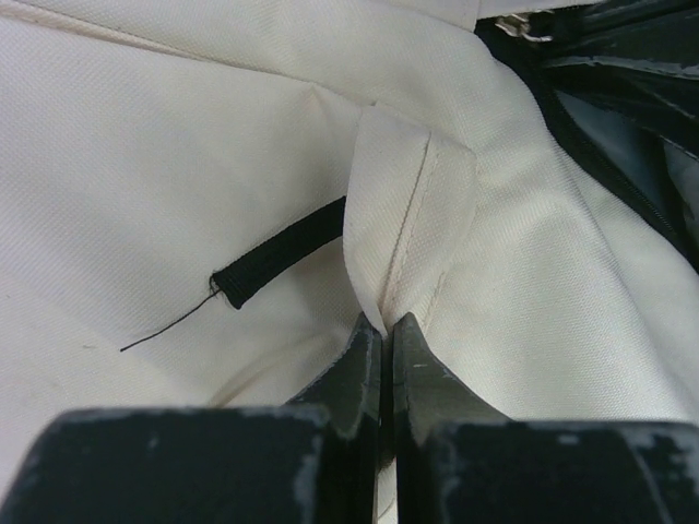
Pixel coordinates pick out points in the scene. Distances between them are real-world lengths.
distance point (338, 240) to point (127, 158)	66 millimeters.
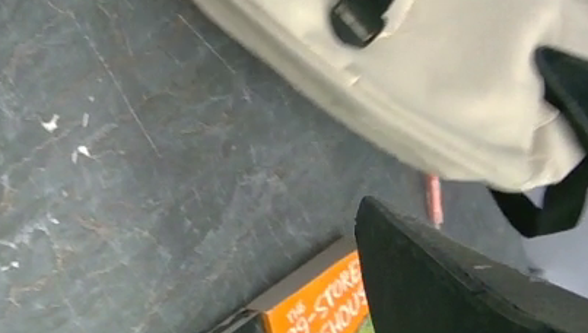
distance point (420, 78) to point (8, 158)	242 millimeters.
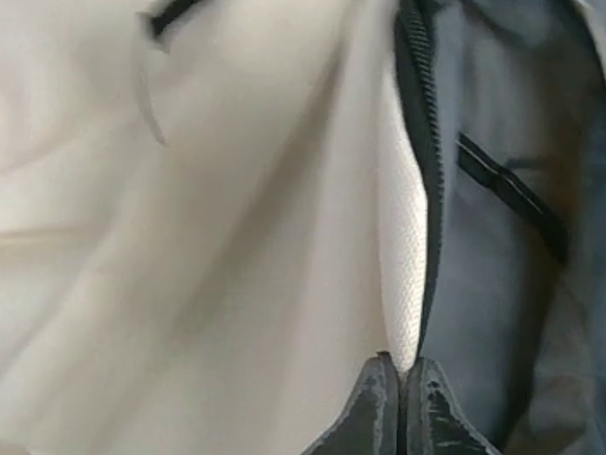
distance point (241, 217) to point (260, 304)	36 millimeters.
